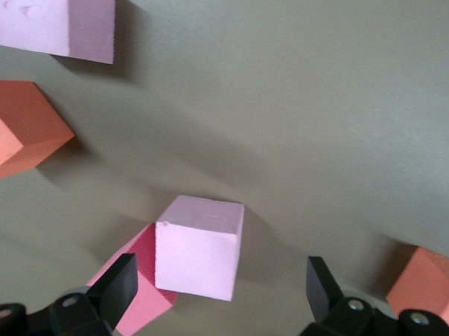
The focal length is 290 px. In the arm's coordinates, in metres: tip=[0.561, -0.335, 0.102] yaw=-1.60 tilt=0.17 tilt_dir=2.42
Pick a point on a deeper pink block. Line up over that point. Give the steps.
Deeper pink block: at (151, 302)
Spot straight below the gripper: (236, 223)
Gap right in the picture ≈ -0.071 m
Gap up in the picture ≈ -0.067 m
Picture right, in the arm's axes = (cos(yaw), sin(yaw)) = (cos(-1.60), sin(-1.60)) = (-0.029, -1.000)
Picture up, in the arm's axes = (-sin(yaw), cos(yaw)) = (1.000, -0.029)
Move = gap right × picture right + gap up × picture up = -0.071 × (-0.029, -1.000) + (-0.067) × (1.000, -0.029) = (-0.065, 0.073) m
New position = tip + move = (0.561, -0.335) + (-0.065, 0.073) = (0.496, -0.262) m
Distance to move = √((-0.065)² + 0.073²) = 0.098 m
Lined up to begin with (within 0.02 m)? 0.098 ≥ 0.02, so no
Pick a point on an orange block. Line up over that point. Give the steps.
Orange block: at (33, 131)
Spot straight below the gripper: (236, 223)
Gap right in the picture ≈ -0.165 m
Gap up in the picture ≈ 0.074 m
Picture right, in the arm's axes = (cos(yaw), sin(yaw)) = (cos(-1.60), sin(-1.60)) = (-0.029, -1.000)
Picture up, in the arm's axes = (-sin(yaw), cos(yaw)) = (1.000, -0.029)
Move = gap right × picture right + gap up × picture up = -0.165 × (-0.029, -1.000) + 0.074 × (1.000, -0.029) = (0.079, 0.163) m
New position = tip + move = (0.561, -0.335) + (0.079, 0.163) = (0.640, -0.172) m
Distance to move = √(0.079² + 0.163²) = 0.181 m
Lined up to begin with (within 0.02 m)? 0.181 ≥ 0.02, so no
